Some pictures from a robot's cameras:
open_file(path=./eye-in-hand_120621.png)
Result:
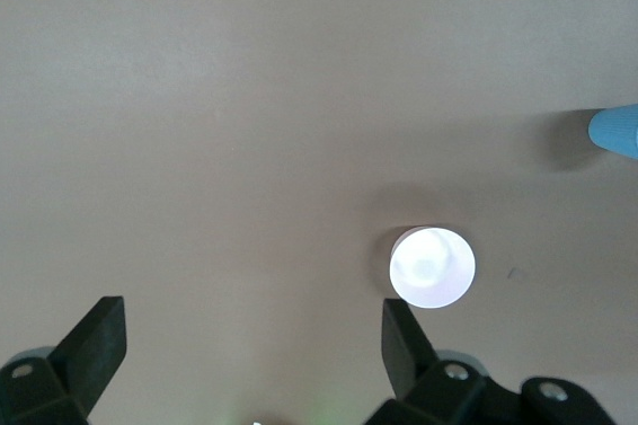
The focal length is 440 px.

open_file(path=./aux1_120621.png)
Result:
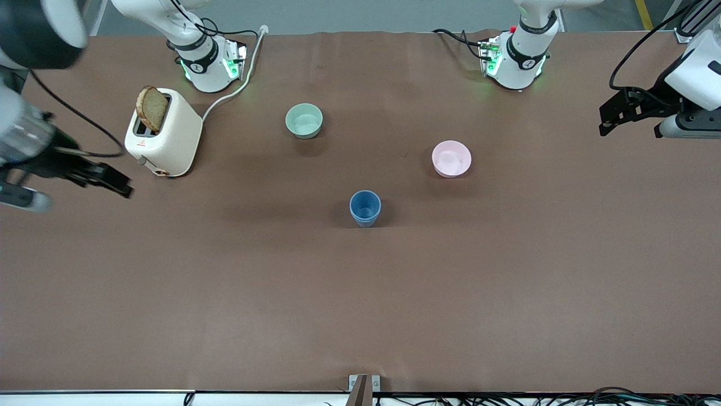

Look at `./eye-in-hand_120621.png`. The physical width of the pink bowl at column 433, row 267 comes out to 123 millimeters.
